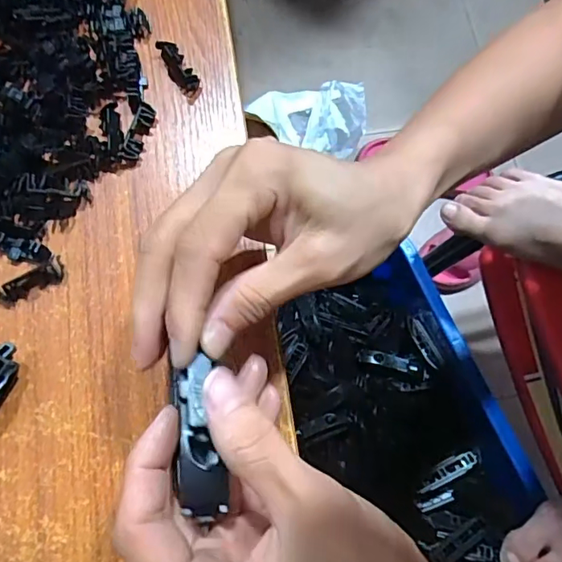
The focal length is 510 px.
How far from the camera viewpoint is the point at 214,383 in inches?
6.51

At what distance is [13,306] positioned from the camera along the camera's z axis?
0.832 feet

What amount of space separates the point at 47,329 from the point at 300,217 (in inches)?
5.87

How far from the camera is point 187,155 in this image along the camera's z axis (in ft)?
0.909

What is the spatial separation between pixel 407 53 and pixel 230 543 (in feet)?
3.425

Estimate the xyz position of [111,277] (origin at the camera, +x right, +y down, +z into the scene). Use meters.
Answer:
(-0.087, -0.002, 0.259)

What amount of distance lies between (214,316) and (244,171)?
52 millimetres

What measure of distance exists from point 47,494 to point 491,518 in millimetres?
480

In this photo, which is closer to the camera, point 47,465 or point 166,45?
point 47,465

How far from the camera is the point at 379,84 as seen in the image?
1043 millimetres

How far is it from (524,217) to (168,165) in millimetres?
327

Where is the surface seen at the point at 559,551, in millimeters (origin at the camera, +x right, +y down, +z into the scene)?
(220, 213, 414)

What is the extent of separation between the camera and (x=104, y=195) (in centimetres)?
27.0

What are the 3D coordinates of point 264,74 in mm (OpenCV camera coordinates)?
(-34, -412, 1005)

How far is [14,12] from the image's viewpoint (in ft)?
0.895

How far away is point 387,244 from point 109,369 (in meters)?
0.146

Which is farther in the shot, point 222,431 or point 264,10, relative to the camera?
point 264,10

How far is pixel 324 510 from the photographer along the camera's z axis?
0.494 ft

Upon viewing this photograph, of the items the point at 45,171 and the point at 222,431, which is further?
the point at 45,171

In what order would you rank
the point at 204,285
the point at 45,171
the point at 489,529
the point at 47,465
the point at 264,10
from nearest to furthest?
the point at 204,285 → the point at 47,465 → the point at 45,171 → the point at 489,529 → the point at 264,10

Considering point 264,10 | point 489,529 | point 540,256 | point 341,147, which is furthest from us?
point 264,10

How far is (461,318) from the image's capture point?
2.834ft

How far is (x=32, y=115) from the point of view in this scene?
25.8cm
